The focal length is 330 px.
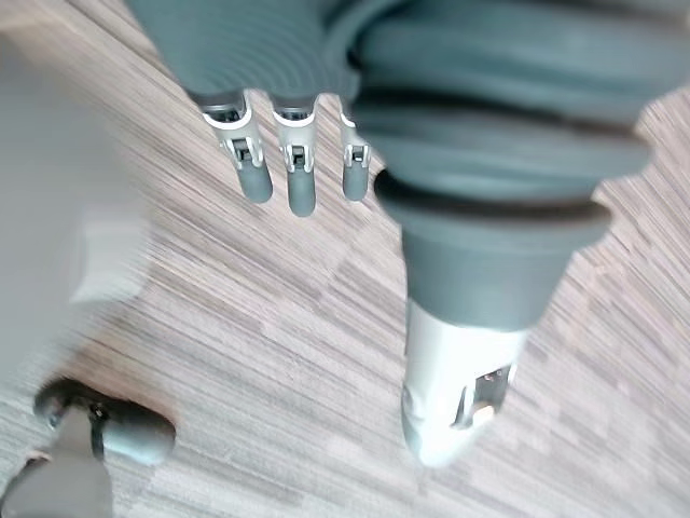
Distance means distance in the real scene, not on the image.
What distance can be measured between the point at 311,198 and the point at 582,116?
0.14 metres

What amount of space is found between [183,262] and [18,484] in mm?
315

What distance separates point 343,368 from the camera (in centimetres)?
63.2

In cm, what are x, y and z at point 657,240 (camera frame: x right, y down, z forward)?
(108.5, -10.6, 116.9)

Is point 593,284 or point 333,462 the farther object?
point 593,284

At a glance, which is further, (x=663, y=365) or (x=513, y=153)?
(x=663, y=365)

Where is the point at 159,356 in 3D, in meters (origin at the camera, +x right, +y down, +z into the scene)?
(-0.303, 0.135, 0.514)

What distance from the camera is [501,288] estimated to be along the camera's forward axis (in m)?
0.07

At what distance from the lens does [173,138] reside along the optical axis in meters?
0.53

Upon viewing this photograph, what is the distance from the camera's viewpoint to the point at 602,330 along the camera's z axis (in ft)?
3.14

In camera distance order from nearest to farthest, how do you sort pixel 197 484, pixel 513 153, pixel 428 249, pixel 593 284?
pixel 513 153 → pixel 428 249 → pixel 197 484 → pixel 593 284

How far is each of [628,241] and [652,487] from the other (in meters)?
0.77

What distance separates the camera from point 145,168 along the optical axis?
51.3 centimetres

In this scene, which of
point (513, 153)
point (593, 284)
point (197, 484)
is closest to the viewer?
point (513, 153)

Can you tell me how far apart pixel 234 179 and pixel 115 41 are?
258 millimetres

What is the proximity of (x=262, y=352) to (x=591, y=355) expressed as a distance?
90.7cm

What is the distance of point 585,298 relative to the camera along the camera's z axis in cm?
94.2

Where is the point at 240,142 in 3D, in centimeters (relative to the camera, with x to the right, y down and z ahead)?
(-4.5, -5.1, 13.3)

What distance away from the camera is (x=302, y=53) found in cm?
6.0

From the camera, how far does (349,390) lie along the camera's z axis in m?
0.64

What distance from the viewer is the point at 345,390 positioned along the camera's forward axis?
631mm

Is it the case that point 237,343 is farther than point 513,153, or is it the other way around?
point 237,343

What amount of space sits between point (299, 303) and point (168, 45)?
55.5 cm
